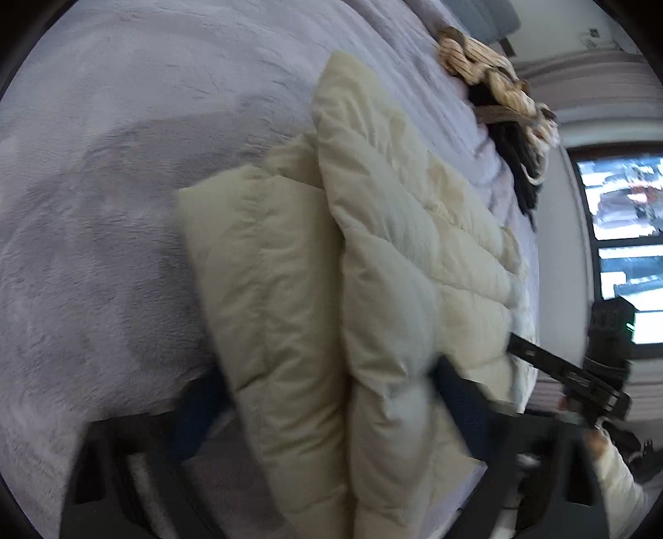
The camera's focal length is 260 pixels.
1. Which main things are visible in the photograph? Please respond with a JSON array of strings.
["cream quilted garment", "pale greyish plush covering", "black gripper jaws", "cream and brown fabric bundle", "window", "black device at the right edge"]
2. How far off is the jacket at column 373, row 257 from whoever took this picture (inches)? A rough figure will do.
3 inches
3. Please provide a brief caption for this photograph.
Folded cream quilted garment between gripper jaws
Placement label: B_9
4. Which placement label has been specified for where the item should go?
The specified placement label is B_9.
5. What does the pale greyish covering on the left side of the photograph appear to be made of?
It appears to be made of a soft, plush fabric resembling fleece.
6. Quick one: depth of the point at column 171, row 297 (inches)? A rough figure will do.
4 inches
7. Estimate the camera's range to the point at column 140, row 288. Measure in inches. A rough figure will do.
3 inches
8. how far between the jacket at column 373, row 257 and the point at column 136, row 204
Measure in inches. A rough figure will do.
4 inches
